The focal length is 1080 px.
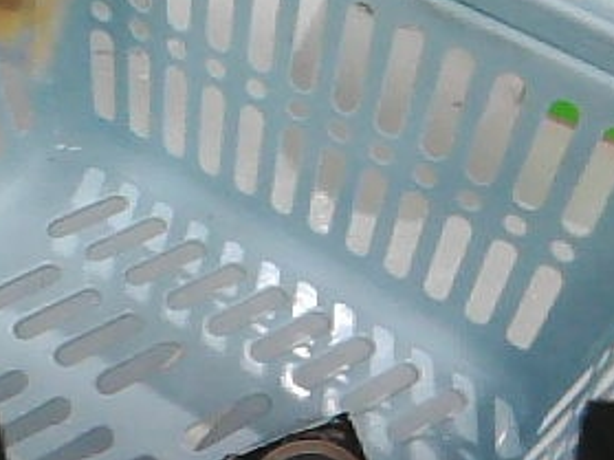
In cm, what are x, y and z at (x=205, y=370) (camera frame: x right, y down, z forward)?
(-4.2, 5.8, 44.9)

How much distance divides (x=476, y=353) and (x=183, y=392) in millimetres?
123

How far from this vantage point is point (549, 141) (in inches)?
14.28

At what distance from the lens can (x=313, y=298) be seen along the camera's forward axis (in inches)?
18.65

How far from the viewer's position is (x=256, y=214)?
48.2 centimetres

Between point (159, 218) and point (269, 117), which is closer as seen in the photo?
point (269, 117)

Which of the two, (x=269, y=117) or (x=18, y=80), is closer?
(x=269, y=117)

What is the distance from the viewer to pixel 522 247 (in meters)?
0.403

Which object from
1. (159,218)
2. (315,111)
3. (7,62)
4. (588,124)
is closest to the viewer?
(588,124)

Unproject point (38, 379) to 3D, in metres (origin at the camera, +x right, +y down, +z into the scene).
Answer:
(-0.109, 0.061, 0.441)

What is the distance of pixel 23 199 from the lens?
1.605 ft

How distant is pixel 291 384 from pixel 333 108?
118 mm

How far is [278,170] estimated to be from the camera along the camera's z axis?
459 mm

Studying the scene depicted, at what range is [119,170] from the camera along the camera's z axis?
0.501 metres

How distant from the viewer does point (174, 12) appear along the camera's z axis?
1.389ft

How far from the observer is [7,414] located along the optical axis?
1.417ft

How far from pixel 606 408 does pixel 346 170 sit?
0.316m

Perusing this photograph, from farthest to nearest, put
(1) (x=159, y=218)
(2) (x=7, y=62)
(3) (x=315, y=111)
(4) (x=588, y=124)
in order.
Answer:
(1) (x=159, y=218) > (2) (x=7, y=62) > (3) (x=315, y=111) > (4) (x=588, y=124)

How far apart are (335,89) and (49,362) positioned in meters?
0.164

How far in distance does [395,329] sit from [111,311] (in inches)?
4.79

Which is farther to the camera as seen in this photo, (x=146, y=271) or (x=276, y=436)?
(x=146, y=271)

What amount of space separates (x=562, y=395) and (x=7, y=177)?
257 millimetres

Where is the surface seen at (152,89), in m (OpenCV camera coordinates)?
(-0.066, -0.060, 0.460)
